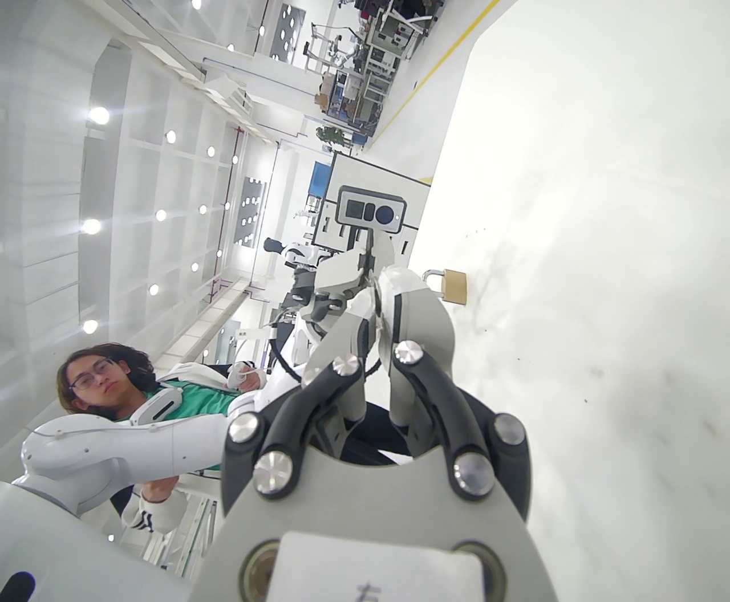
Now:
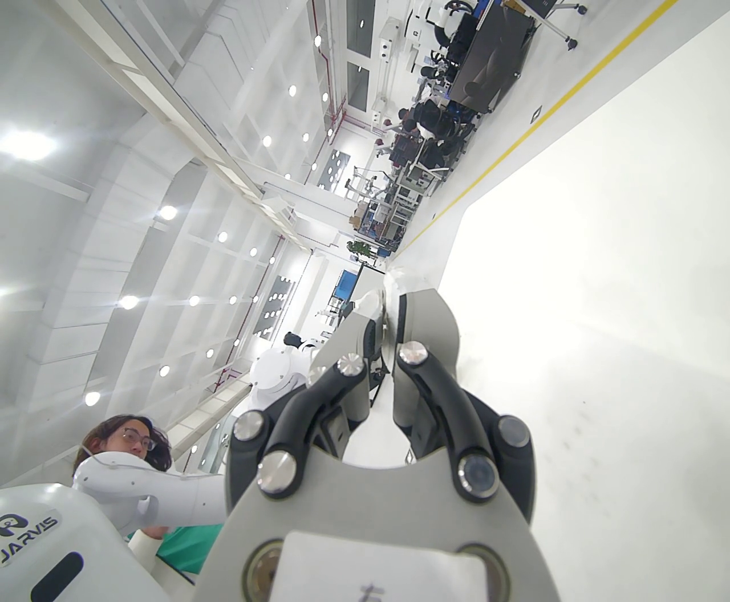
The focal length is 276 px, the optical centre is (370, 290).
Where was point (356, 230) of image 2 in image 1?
[324, 112]
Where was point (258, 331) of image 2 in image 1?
[238, 239]
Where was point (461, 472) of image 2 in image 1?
on the gripper
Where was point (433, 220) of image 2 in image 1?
[415, 90]
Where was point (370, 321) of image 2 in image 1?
moved
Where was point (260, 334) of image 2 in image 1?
[241, 242]
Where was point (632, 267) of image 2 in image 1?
out of view
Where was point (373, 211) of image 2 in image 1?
[341, 85]
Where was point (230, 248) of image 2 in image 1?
[184, 149]
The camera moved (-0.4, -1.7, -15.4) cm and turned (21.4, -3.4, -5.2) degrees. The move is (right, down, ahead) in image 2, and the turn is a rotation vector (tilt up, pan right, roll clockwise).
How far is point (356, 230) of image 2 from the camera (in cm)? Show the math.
In image 1: (324, 112)
Lens distortion: small
Without the rotation = (324, 112) rotated by (-21.4, 3.4, 5.2) degrees = (356, 233)
Parallax in y = 233 - 230 = 3 px, too small to triangulate
Depth ≈ 612.6 cm
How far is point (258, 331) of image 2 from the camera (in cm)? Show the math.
In image 1: (238, 239)
Lens distortion: small
Without the rotation = (238, 239) rotated by (-21.4, 3.4, 5.2) degrees = (259, 332)
Parallax in x = 259 - 258 = 1 px, too small to triangulate
Depth ≈ 692.9 cm
